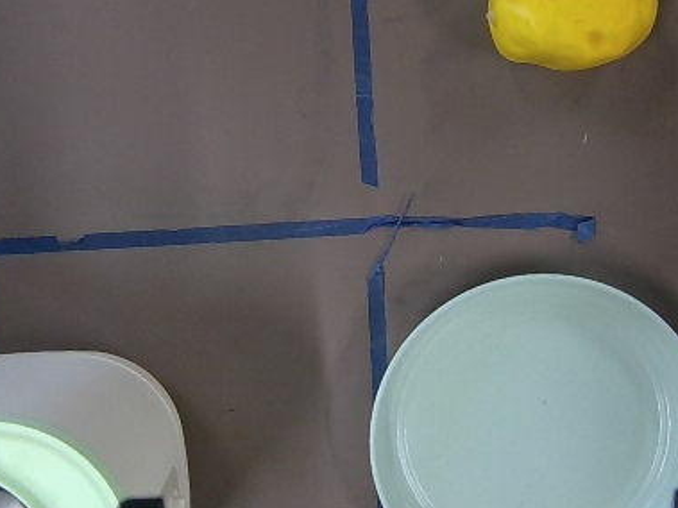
Along the camera's viewing axis, the spot at column 435, row 176 is 48.8 cm out.
Relative to the camera, the spot at column 585, row 88 sits at a depth of 47.6 cm.
The distance of the spot at column 6, row 133 from the spot at column 435, row 176 is about 25.6 cm.
From where the picture was taken, the spot at column 6, row 133 is about 49.3 cm away.
From the lens, the spot at column 335, row 403 is about 51.2 cm away.
Relative to the camera, the spot at column 43, row 133 sits at a depth of 49.2 cm.
Between the spot at column 585, row 88 and the spot at column 335, row 403, the distance is 24.1 cm.
